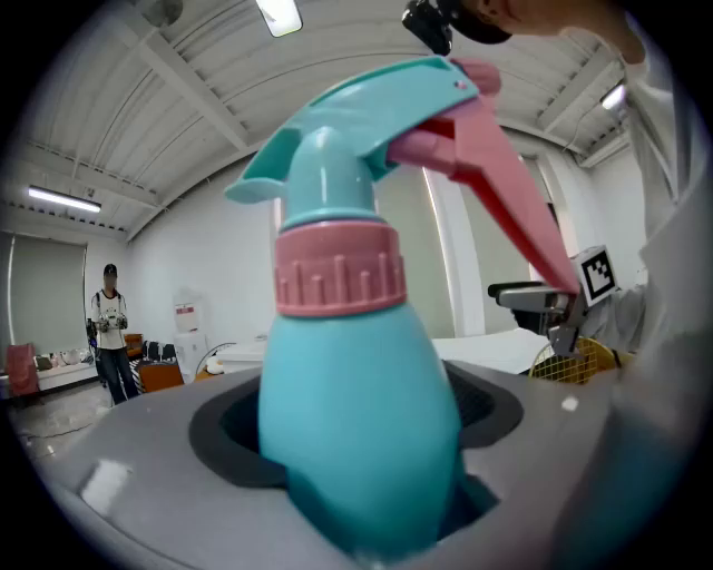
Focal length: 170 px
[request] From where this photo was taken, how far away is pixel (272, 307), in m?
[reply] 1.396
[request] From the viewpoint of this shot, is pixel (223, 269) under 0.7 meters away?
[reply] No
